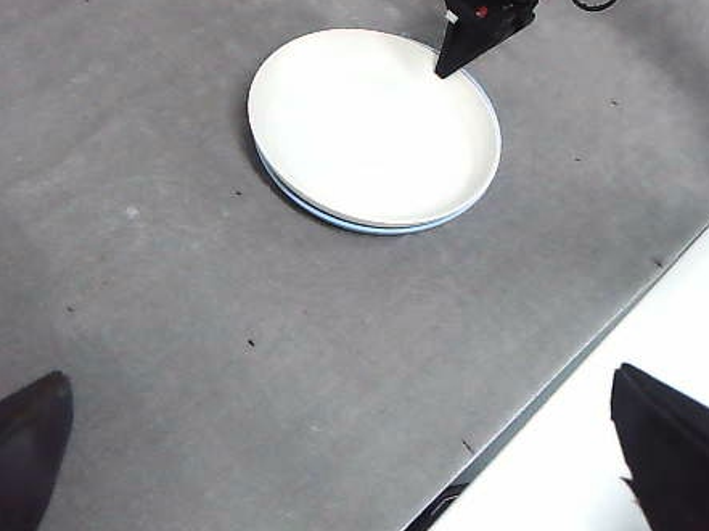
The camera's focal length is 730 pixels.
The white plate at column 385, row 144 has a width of 20.2 centimeters.
